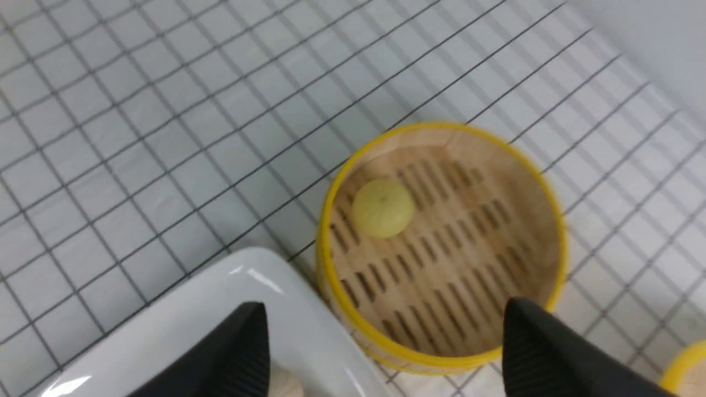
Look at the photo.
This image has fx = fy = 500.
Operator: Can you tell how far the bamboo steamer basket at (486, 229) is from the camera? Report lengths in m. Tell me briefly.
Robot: It's about 0.50 metres away.
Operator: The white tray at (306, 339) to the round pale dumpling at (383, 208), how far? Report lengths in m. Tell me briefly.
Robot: Straight line: 0.14 metres.
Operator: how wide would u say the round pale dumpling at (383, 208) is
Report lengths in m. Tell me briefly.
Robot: 0.06 metres or so.
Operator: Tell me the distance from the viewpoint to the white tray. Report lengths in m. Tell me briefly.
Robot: Maybe 0.45 metres.
